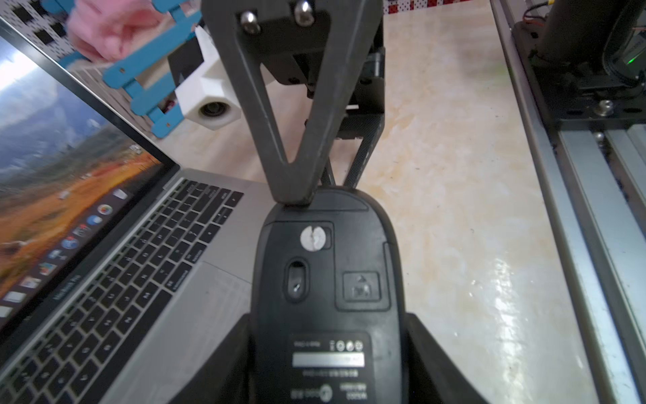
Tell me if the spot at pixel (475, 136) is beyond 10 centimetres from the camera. Yep.
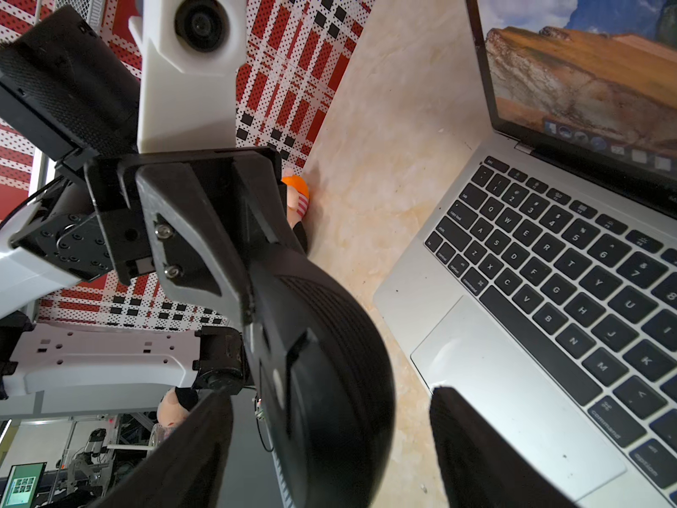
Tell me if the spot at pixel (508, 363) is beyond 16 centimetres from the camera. Yep.
